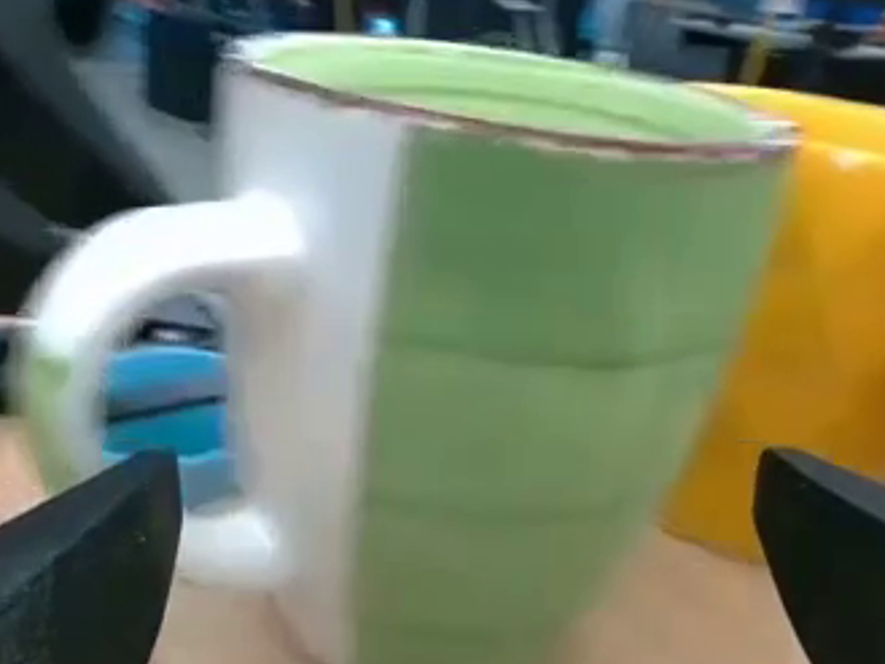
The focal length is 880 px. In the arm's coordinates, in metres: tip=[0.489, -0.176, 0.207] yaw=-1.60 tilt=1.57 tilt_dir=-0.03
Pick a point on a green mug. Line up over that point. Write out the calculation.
Green mug: at (477, 248)
Spot straight below the gripper: (482, 479)
Offset right in the picture ≈ -0.004 m
Offset up in the picture ≈ 0.004 m
Picture right, in the arm's axes = (cos(yaw), sin(yaw)) = (cos(-1.60), sin(-1.60)) = (-0.029, -1.000)
Picture up, in the arm's axes = (-sin(yaw), cos(yaw)) = (1.000, -0.029)
Move = offset right · picture right + offset up · picture up = -0.004 · (-0.029, -1.000) + 0.004 · (1.000, -0.029) = (0.004, 0.004) m
Goal = tip + move = (0.489, -0.176) + (0.004, 0.004) = (0.493, -0.172) m
Length of the move = √(0.004² + 0.004²) = 0.006 m
Lined up already (within 0.02 m)? 0.006 < 0.02, so yes
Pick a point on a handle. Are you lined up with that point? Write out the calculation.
Handle: at (221, 245)
Spot straight below the gripper: (482, 479)
Offset right in the picture ≈ -0.036 m
Offset up in the picture ≈ 0.013 m
Picture right, in the arm's axes = (cos(yaw), sin(yaw)) = (cos(-1.60), sin(-1.60)) = (-0.029, -1.000)
Picture up, in the arm's axes = (-sin(yaw), cos(yaw)) = (1.000, -0.029)
Move = offset right · picture right + offset up · picture up = -0.036 · (-0.029, -1.000) + 0.013 · (1.000, -0.029) = (0.014, 0.036) m
Goal = tip + move = (0.489, -0.176) + (0.014, 0.036) = (0.503, -0.140) m
Length of the move = √(0.014² + 0.036²) = 0.039 m
Lined up (within 0.02 m)? 0.039 ≥ 0.02, so no
